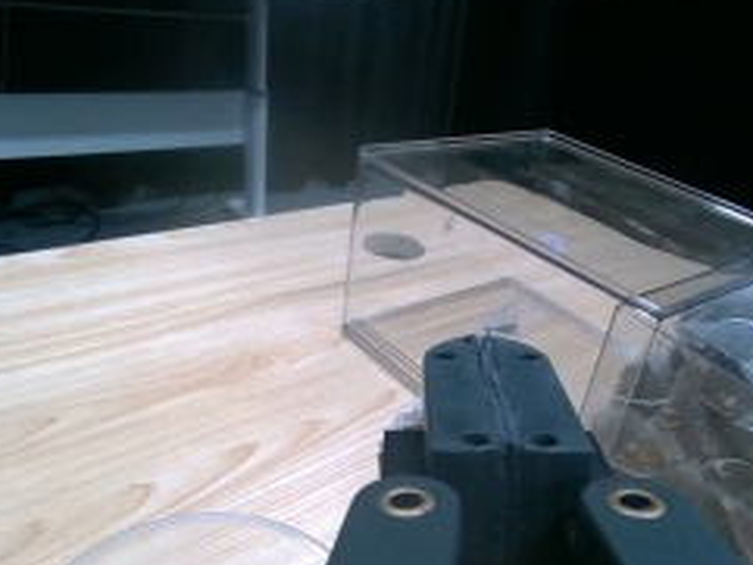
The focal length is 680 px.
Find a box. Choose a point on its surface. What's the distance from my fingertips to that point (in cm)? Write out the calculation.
Where the fingertips would meet: at (470, 401), depth ≈ 11.4 cm
Box: at (526, 238), depth ≈ 28.0 cm
Ahead = object depth − fingertip depth = 28.0 − 11.4 = 16.6 cm
Right of the fingertips ≈ 3.7 cm
Down from the fingertips ≈ -5.6 cm
Distance = √(ahead² + right² + down²) = √(16.6² + 3.7² + (-5.6)²) = 17.9 cm
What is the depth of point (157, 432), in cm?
31.3
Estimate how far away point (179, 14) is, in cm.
168.5
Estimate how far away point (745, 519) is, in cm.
24.4
